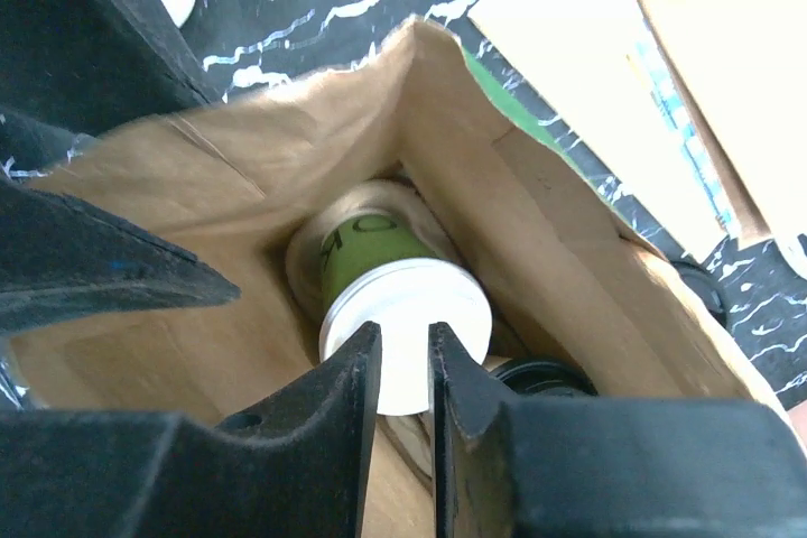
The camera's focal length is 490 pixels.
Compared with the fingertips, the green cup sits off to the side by 2.0 cm to the left.
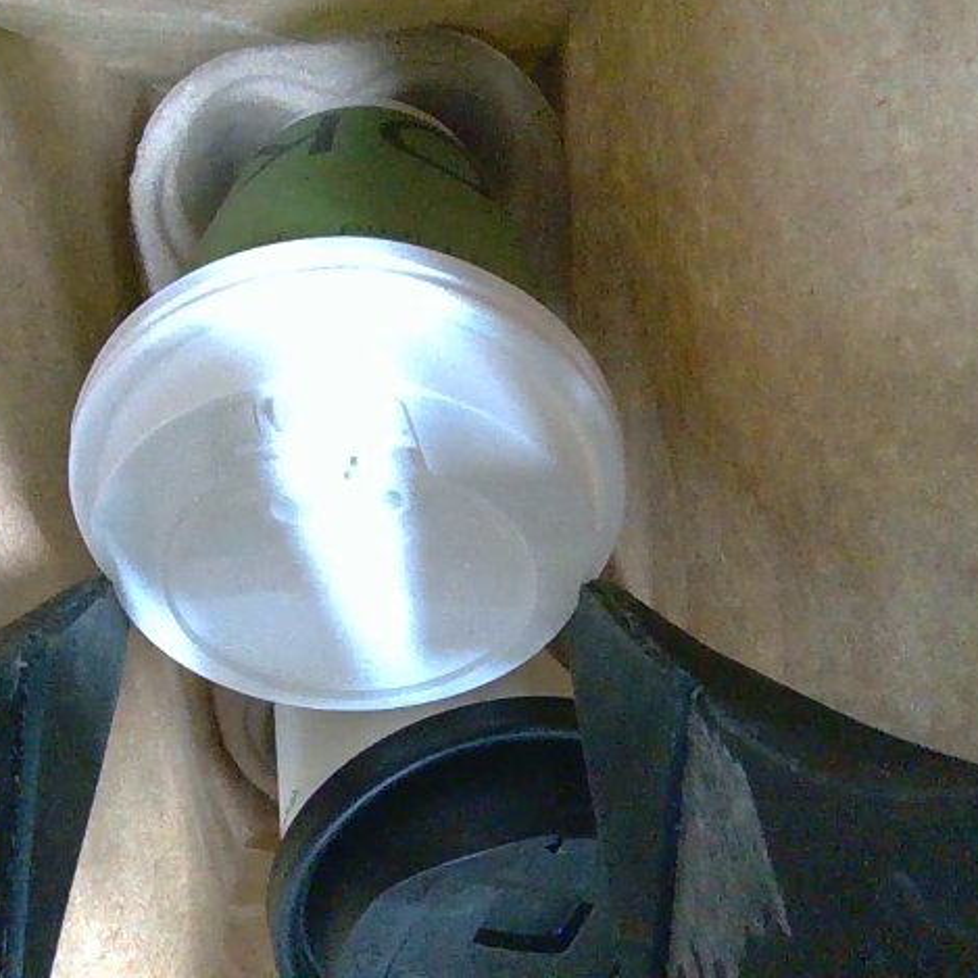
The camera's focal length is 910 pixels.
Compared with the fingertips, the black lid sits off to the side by 1.5 cm to the right.
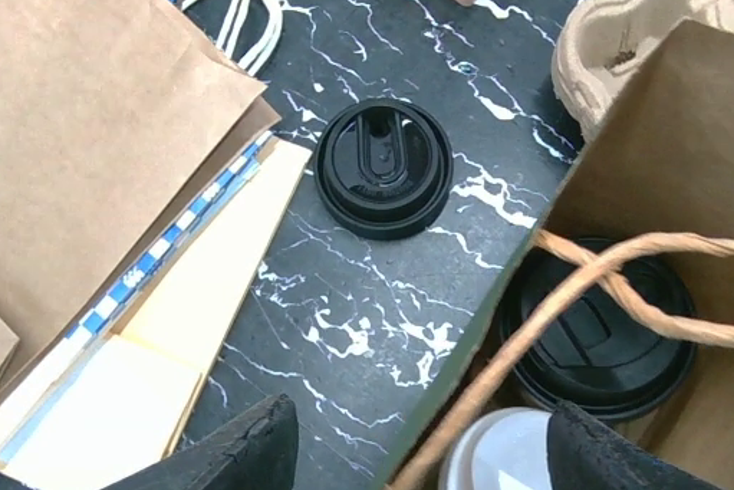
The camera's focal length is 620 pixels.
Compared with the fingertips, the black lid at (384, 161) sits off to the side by 2.6 cm to the left.
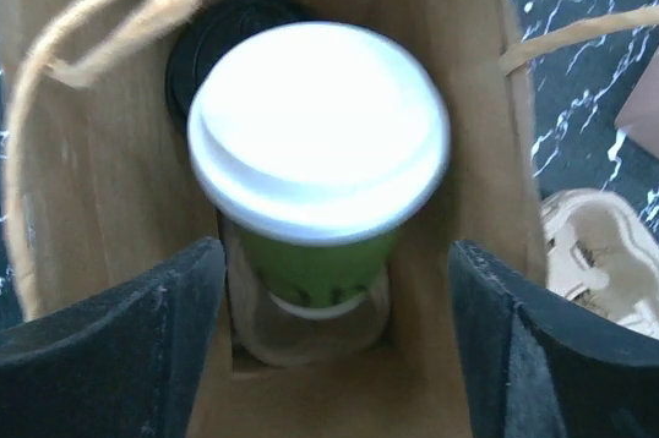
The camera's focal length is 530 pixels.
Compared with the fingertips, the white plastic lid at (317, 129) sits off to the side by 0.5 cm to the left.
